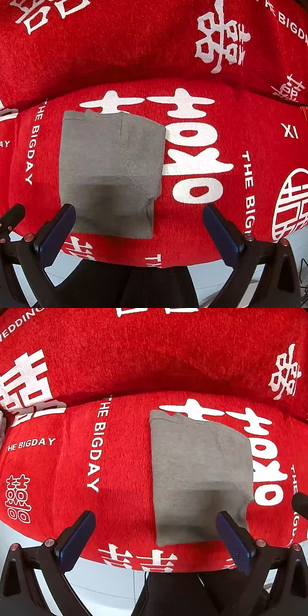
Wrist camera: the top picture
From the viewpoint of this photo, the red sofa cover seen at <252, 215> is 32.4 cm away.
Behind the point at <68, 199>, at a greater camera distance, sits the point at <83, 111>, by 10.0 cm.
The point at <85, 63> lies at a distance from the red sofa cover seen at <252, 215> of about 60.2 cm.
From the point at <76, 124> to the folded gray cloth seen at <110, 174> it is 16.0 cm.
